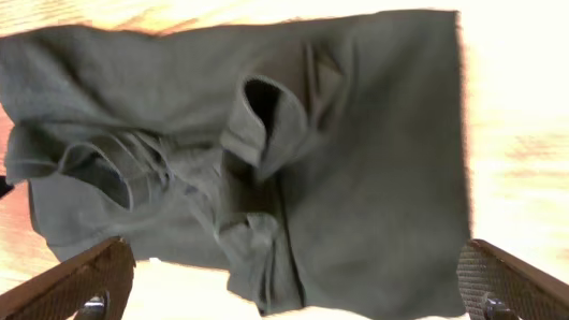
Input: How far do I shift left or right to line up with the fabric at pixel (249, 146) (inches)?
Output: Left: 1.0 inches
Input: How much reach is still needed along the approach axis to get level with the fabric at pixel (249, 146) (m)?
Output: 0.097 metres
